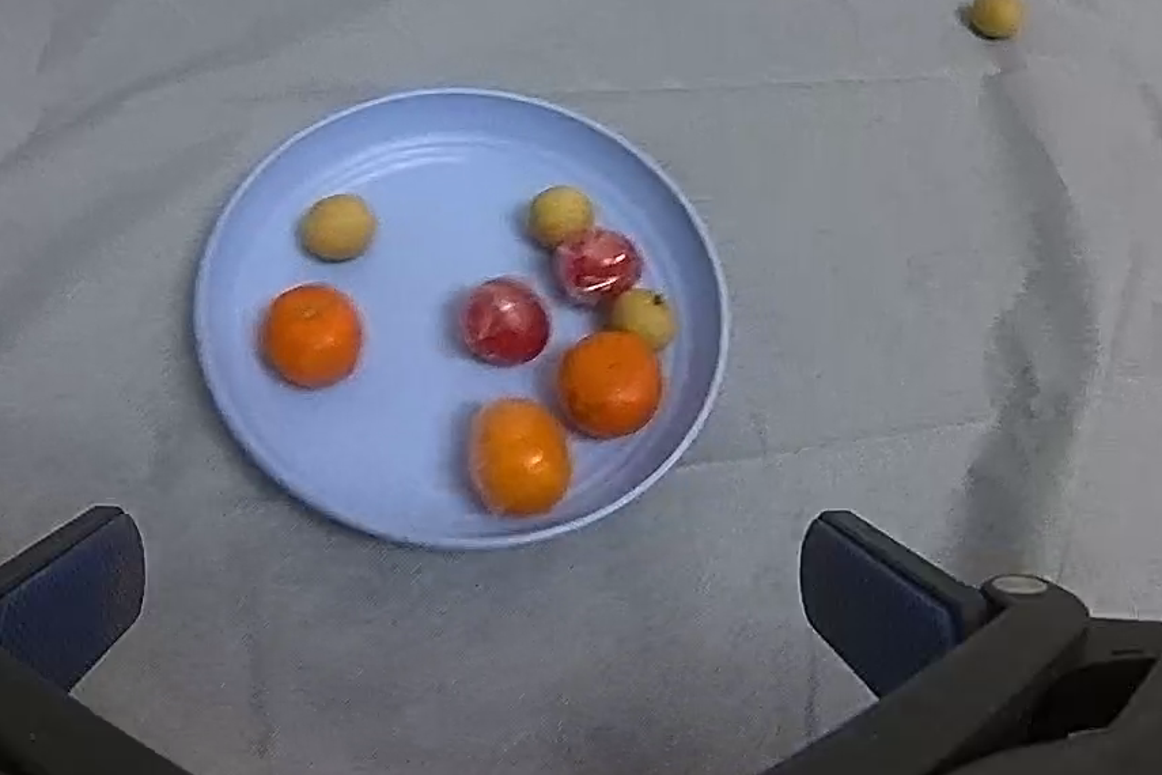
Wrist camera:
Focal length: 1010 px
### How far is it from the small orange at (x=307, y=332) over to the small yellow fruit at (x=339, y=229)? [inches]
Roughly 2.1 inches.

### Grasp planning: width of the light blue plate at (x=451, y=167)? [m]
Roughly 0.198 meters.

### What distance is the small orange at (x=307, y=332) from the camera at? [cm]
Roughly 35.5 centimeters.

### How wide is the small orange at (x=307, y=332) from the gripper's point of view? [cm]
Roughly 3.7 centimeters.

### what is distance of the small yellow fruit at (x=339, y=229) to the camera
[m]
Roughly 0.390 meters.

